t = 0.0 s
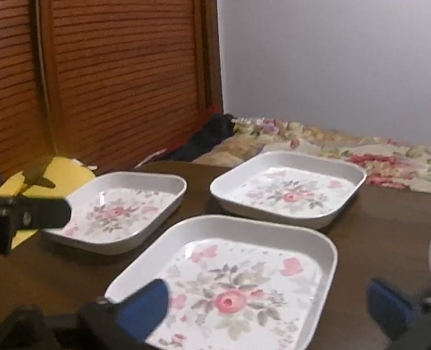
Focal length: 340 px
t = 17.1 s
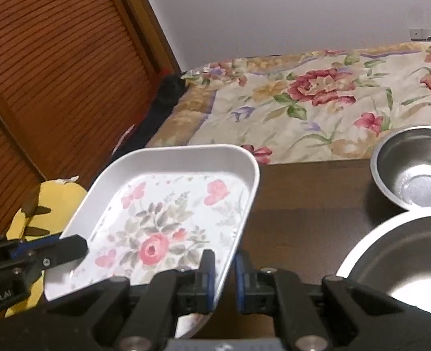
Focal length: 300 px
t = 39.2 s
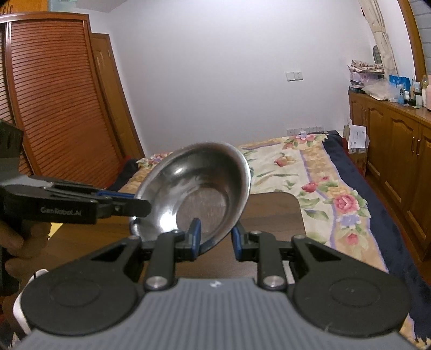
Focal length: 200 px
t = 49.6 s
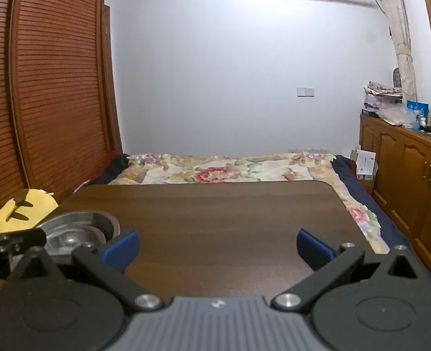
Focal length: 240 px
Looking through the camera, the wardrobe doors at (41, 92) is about 0.86m away.
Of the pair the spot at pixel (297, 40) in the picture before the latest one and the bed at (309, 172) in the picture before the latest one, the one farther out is the spot at pixel (297, 40) in the picture before the latest one.
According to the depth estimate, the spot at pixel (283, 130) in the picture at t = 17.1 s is 0.91m from the camera.
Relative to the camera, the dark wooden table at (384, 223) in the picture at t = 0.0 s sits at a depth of 0.30m.
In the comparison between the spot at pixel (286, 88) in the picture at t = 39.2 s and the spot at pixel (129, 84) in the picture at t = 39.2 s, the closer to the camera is the spot at pixel (286, 88) in the picture at t = 39.2 s.
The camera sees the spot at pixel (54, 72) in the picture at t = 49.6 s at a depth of 0.93m.
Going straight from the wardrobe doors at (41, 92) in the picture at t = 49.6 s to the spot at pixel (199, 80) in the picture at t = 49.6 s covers 1.59m.
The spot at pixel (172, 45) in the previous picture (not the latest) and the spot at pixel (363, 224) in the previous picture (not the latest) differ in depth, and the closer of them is the spot at pixel (363, 224) in the previous picture (not the latest).
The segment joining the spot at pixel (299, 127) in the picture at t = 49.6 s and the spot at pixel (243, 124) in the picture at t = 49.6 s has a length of 0.56m.
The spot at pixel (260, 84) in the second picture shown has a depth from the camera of 1.19m.
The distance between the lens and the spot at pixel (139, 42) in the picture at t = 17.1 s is 1.22m.
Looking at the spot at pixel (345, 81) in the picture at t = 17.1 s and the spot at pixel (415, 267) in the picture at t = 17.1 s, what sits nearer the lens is the spot at pixel (415, 267) in the picture at t = 17.1 s.
